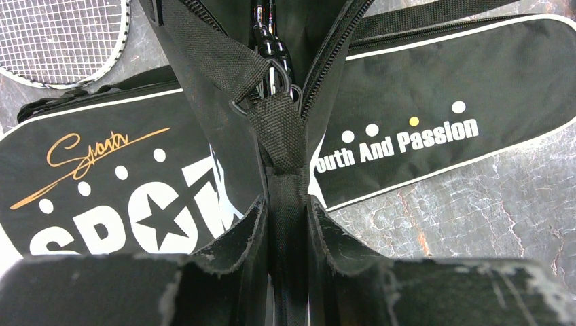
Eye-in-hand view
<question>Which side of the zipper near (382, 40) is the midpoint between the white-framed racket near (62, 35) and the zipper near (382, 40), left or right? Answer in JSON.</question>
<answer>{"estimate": "left"}</answer>
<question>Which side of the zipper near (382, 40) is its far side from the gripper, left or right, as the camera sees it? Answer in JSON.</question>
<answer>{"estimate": "right"}</answer>
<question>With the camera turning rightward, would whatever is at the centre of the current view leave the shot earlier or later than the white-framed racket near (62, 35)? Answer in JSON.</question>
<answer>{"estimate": "later"}</answer>
